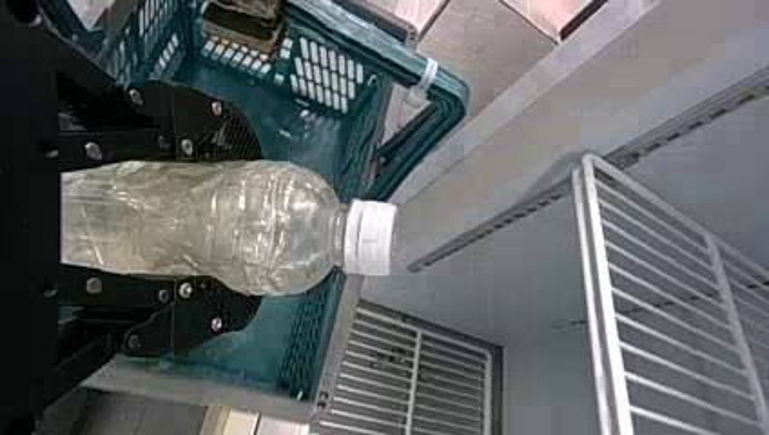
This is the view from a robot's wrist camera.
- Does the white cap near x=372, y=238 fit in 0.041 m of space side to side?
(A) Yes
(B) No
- A
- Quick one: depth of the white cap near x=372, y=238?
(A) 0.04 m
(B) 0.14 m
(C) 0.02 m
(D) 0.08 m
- B
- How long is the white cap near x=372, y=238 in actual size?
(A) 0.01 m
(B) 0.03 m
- B
